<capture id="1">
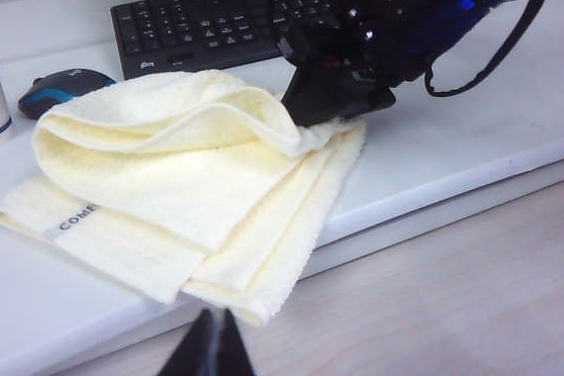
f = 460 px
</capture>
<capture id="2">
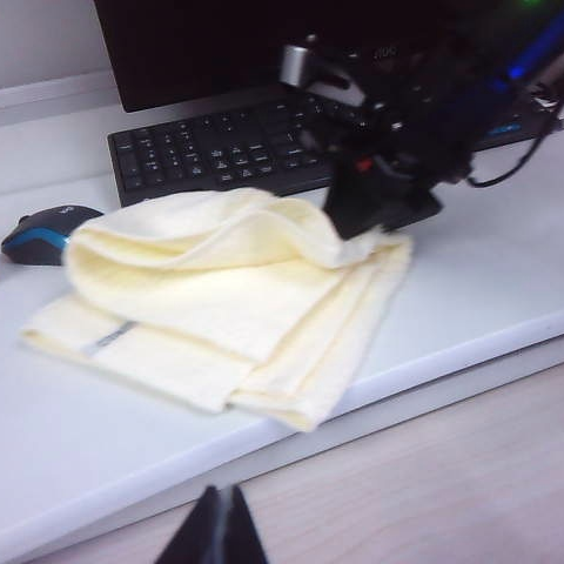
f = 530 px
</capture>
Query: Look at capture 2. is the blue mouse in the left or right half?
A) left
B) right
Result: A
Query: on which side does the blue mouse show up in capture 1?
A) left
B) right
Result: A
